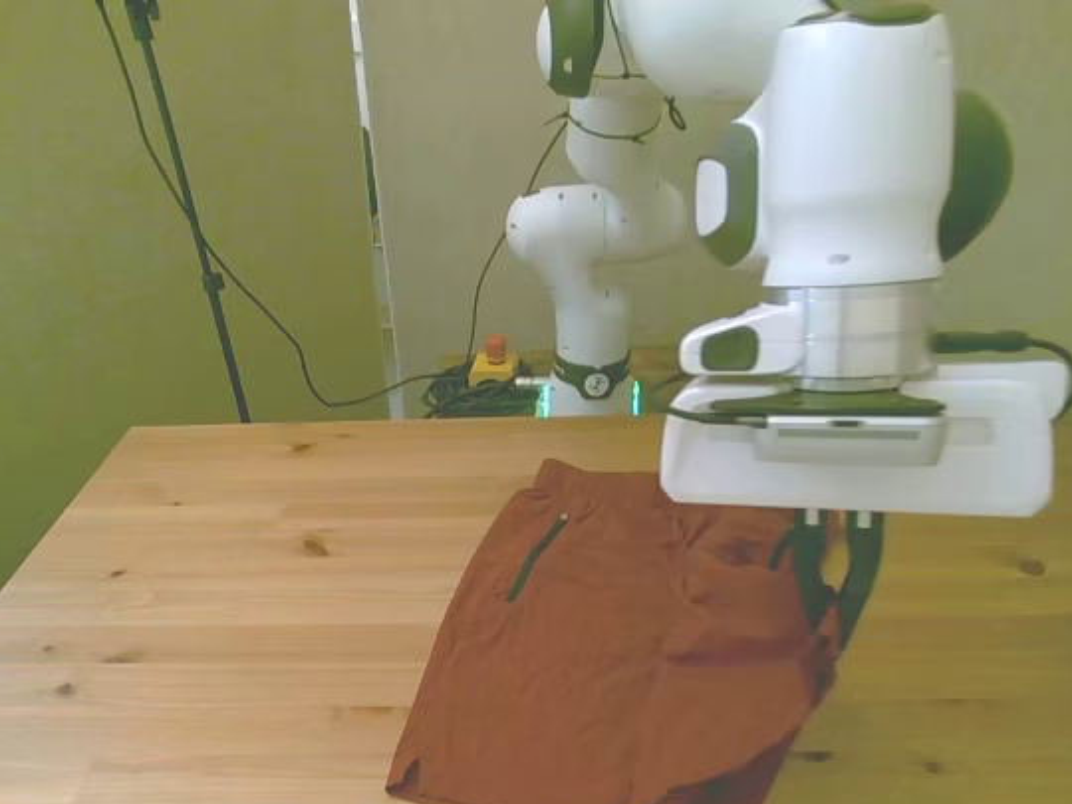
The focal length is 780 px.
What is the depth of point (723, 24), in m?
0.57
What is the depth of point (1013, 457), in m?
0.40
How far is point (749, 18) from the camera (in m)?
0.56
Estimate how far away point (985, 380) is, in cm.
39.1
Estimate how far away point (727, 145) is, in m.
0.44
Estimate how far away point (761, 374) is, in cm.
41.6
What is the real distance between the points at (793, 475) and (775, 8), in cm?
35.1
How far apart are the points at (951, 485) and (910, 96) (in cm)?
19.2
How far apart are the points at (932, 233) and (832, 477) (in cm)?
13.2
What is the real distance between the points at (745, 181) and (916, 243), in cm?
9.6
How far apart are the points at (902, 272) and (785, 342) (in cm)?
6.0
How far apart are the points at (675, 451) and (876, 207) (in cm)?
16.1
